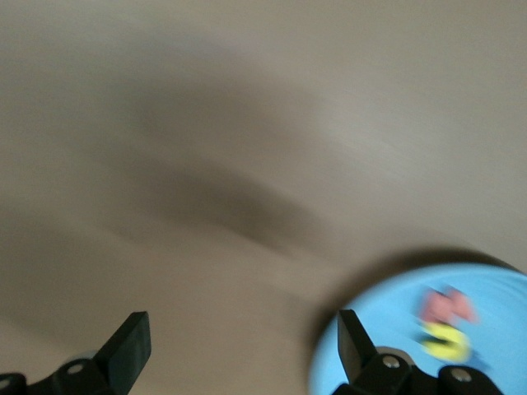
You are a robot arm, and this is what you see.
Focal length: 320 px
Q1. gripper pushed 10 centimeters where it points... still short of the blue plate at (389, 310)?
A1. No

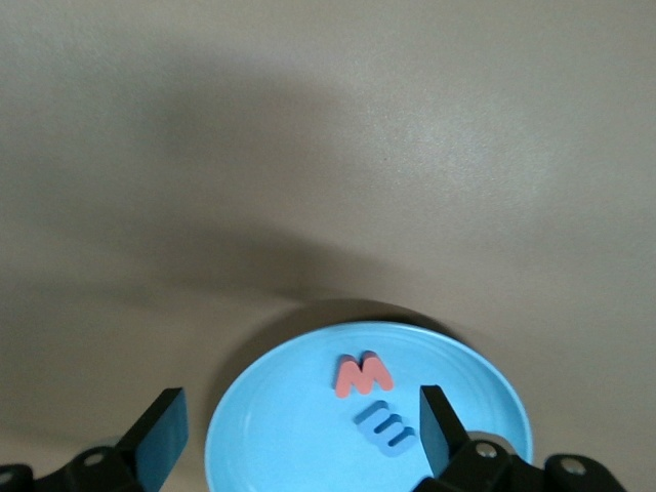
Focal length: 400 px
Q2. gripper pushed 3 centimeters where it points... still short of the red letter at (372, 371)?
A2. Yes

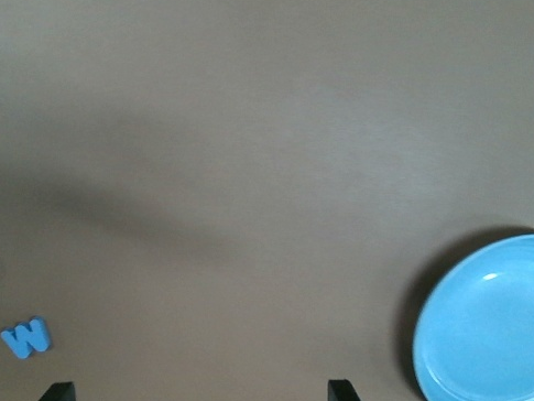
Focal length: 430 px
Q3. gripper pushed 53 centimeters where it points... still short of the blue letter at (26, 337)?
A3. No

